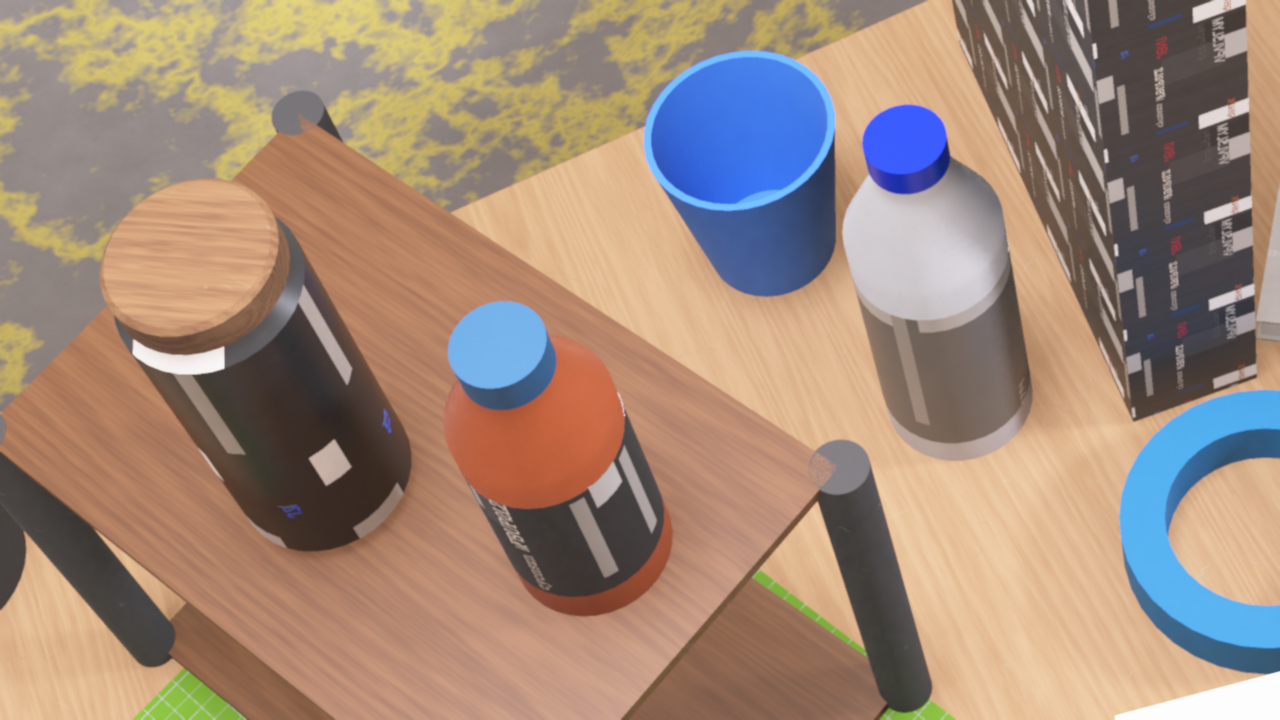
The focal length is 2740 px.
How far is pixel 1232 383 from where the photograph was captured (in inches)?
43.24

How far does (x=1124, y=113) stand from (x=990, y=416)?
0.19 m

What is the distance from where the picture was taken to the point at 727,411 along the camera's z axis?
3.054 ft

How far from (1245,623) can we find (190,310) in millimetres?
431

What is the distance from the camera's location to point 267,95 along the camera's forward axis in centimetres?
143.2

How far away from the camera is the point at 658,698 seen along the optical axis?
1.08 m

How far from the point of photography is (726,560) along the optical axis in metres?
0.90

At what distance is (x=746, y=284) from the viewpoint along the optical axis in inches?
45.71

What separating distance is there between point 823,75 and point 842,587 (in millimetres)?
254

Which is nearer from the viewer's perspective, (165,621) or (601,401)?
(601,401)

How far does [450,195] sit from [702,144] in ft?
1.36

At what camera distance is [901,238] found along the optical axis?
0.99 meters

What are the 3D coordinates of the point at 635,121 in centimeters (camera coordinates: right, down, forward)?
(-0.3, -13.6, 156.1)

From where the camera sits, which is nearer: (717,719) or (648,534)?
(648,534)

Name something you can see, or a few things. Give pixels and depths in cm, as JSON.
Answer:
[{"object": "jar", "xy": [256, 363], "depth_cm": 83.2}]

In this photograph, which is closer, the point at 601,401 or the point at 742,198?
the point at 601,401

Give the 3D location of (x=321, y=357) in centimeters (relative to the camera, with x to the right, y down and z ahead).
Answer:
(-10.0, -0.1, 85.6)

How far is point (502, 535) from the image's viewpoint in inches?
34.15
